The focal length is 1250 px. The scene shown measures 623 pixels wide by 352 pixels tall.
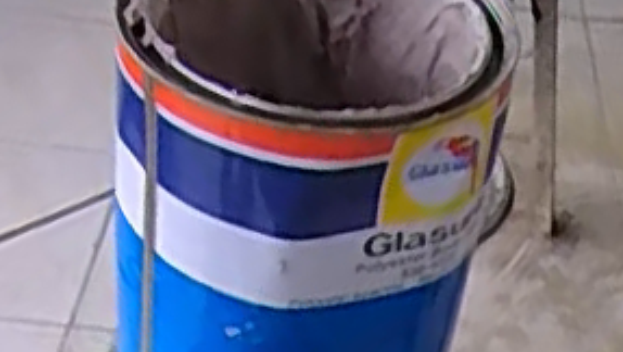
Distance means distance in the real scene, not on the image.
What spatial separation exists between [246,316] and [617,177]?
3.880 ft

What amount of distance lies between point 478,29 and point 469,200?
7.7cm

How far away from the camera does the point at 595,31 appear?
1.955 meters

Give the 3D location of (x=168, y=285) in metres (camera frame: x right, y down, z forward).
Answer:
(-0.061, 0.047, 0.536)

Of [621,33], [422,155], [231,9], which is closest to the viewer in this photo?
[422,155]

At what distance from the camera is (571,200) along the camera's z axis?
1545mm

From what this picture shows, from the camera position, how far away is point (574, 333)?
4.515 feet

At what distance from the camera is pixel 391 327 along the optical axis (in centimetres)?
54.9

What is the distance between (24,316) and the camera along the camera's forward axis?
1.348m

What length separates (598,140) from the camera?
1.698 m

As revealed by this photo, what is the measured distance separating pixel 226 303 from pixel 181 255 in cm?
3.4

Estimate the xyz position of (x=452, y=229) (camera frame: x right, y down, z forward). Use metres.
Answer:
(0.057, 0.022, 0.506)

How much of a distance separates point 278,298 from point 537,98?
3.166 ft

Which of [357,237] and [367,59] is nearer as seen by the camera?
[357,237]

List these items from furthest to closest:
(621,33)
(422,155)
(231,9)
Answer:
(621,33), (231,9), (422,155)

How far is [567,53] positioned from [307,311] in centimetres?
142.6

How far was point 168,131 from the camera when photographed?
0.472 m

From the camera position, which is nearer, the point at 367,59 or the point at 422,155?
the point at 422,155

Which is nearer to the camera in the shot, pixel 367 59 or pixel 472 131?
pixel 472 131

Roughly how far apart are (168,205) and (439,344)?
157 mm

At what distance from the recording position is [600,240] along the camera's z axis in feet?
4.909

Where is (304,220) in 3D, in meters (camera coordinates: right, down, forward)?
(-0.002, 0.017, 0.469)

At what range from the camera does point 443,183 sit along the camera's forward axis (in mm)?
486
